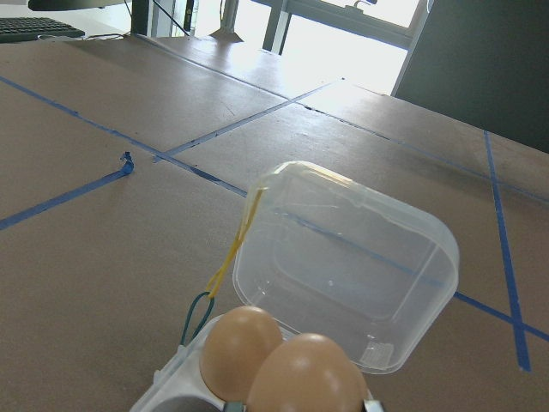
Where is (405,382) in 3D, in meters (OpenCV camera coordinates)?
(0.090, 0.120, 0.275)

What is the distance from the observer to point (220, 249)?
1.134ft

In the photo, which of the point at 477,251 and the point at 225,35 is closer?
the point at 477,251

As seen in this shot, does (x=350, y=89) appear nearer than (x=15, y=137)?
No

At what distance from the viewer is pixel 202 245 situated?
34.4 cm

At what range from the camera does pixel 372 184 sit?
0.553m

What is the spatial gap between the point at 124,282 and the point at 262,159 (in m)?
0.284

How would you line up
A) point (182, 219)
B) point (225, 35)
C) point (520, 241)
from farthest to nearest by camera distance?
point (225, 35) > point (520, 241) > point (182, 219)

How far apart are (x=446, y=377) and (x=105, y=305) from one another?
0.245 meters

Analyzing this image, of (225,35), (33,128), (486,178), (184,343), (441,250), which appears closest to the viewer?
(441,250)

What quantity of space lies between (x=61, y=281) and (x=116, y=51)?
25.24 inches

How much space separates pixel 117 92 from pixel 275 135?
0.801ft

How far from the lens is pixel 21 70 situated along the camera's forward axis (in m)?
0.570

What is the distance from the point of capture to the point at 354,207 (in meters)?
0.193

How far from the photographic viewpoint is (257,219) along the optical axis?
0.692 feet

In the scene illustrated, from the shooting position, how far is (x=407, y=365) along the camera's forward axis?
28.9 cm

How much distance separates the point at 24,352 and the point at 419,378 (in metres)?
0.252

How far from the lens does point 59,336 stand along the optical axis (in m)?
0.237

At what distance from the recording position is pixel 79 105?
522 millimetres

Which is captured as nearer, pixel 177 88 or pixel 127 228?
pixel 127 228

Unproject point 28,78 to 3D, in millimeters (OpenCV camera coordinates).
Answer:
(-343, -181, 553)

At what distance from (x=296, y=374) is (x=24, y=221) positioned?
269mm

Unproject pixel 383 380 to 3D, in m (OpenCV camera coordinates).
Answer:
(0.074, 0.117, 0.271)
